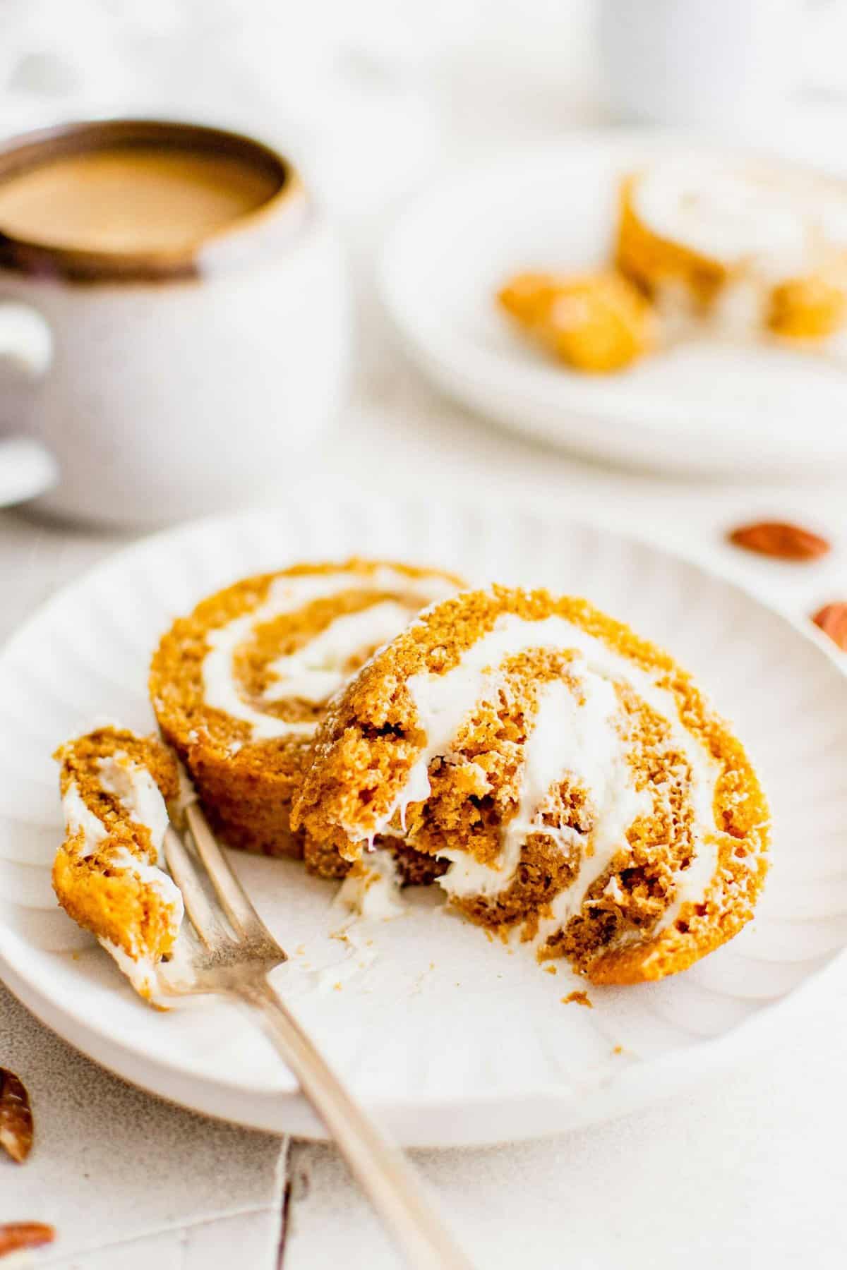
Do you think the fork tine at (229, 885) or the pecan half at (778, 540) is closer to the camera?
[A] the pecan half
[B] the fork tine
[B]
